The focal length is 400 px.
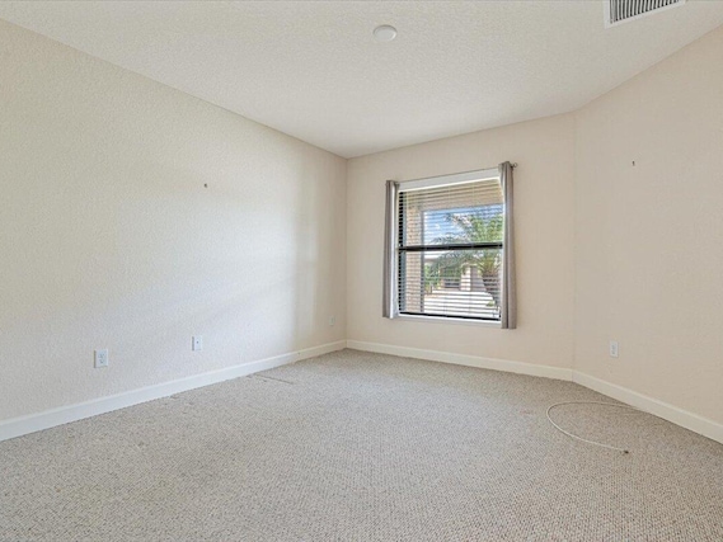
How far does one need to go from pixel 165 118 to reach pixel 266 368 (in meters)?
2.33

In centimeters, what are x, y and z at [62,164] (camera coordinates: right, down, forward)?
(-187, -67, 252)

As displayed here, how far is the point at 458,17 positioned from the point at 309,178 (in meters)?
2.52

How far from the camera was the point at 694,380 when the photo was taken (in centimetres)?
240

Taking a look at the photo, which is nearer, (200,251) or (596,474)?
(596,474)

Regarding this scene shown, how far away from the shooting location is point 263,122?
3792 millimetres

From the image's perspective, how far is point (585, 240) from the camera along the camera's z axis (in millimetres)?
3336

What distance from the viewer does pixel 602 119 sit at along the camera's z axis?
3142 mm

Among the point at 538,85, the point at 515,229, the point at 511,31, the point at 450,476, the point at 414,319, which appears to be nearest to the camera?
the point at 450,476

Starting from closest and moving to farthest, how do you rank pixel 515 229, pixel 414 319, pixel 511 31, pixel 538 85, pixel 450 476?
pixel 450 476 → pixel 511 31 → pixel 538 85 → pixel 515 229 → pixel 414 319

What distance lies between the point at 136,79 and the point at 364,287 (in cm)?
298

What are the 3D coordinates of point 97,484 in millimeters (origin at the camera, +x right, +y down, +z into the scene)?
(-1167, 944, 1772)

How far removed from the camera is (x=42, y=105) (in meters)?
2.43

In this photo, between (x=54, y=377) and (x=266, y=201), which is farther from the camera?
(x=266, y=201)

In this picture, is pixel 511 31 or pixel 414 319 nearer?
pixel 511 31

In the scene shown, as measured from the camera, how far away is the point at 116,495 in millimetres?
1686

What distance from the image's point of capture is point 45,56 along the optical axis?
2.44 meters

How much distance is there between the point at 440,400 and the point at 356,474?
124 centimetres

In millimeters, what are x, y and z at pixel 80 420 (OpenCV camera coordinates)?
(-1775, 949, 2538)

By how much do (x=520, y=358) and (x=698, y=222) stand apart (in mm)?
1838

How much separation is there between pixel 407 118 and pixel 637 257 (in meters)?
2.19

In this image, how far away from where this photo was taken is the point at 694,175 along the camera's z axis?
2404mm

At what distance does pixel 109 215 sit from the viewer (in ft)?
9.00
